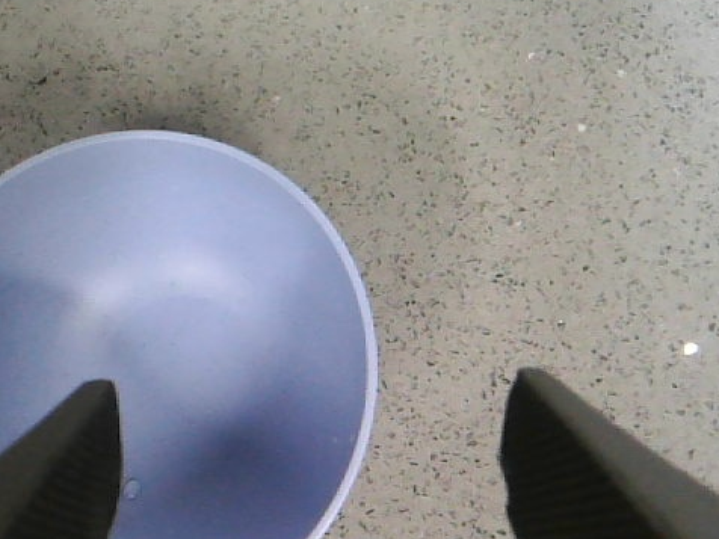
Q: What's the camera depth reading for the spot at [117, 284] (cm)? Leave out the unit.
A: 28.7
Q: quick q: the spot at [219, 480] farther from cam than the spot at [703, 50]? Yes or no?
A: No.
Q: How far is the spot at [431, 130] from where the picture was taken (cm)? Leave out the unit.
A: 31.2
